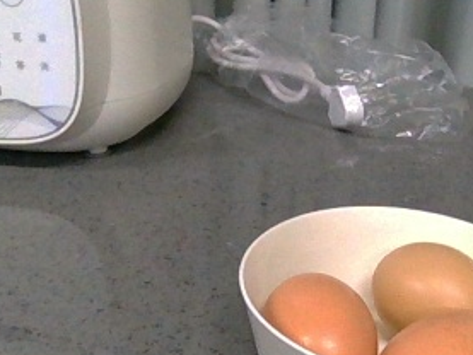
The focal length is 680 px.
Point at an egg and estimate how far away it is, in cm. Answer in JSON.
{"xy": [311, 308], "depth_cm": 24.3}
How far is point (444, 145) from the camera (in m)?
0.51
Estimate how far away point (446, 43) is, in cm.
65.2
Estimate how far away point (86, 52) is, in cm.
39.9
